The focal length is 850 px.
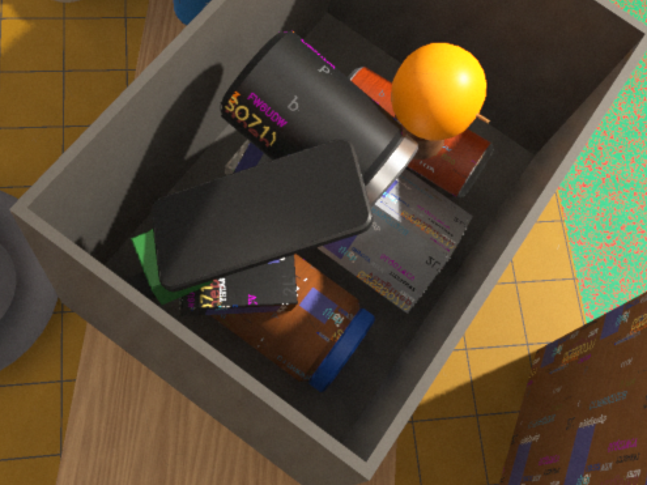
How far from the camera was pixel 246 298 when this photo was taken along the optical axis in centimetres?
61.6

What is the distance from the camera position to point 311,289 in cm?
65.9

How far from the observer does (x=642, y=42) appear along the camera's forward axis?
606 millimetres

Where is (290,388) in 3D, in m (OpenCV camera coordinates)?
(-0.027, 0.120, 0.710)

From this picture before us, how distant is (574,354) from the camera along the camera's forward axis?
0.657 metres

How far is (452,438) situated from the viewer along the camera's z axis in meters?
0.721

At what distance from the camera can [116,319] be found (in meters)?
0.590

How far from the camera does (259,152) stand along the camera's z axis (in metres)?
0.674

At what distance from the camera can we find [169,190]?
745 millimetres

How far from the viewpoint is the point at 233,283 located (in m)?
0.617

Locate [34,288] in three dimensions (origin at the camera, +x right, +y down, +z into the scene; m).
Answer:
(-0.235, 0.037, 0.700)
